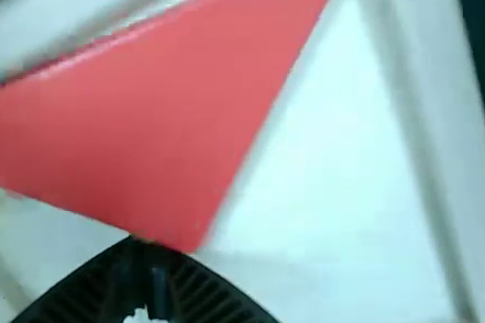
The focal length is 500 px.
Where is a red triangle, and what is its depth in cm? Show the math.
Pixel: (147, 126)
Edge pixels: (120, 30), (208, 229)
Span in pixels = √((208 − 120)² + (229 − 30)²) = 218 px
True span ≈ 5.4 cm
Distance = focal length × true span ÷ span in pixels = 500 × 5.4 ÷ 218 = 12.4 cm
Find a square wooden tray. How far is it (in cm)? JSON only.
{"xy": [428, 60], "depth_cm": 10.7}
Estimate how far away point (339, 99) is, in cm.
11.4
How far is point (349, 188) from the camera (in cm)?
12.4
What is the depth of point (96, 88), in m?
0.11
